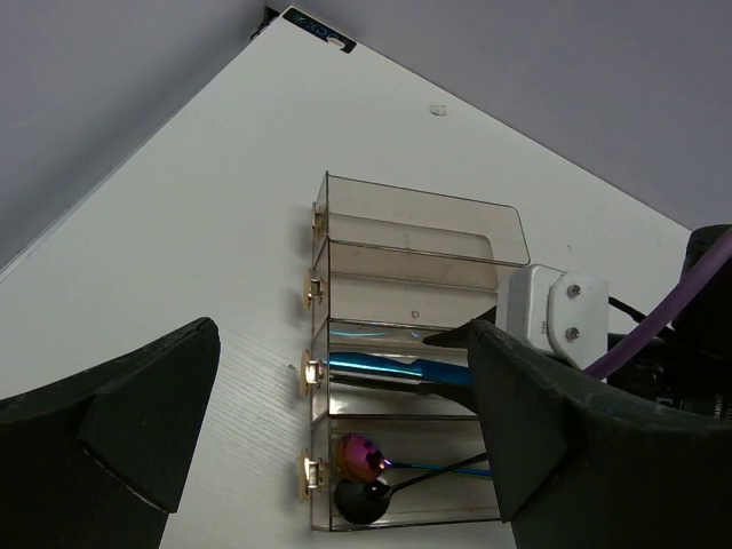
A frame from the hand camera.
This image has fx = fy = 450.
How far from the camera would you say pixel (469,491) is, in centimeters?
Looks like 41.0 cm.

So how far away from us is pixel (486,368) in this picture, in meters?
Close to 0.127 m.

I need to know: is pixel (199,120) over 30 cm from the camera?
yes

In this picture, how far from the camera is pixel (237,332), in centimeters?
41.6 cm or so.

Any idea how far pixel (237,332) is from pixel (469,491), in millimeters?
About 259 mm, straight-line.

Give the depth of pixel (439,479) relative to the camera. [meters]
Somewhere near 0.407 m.

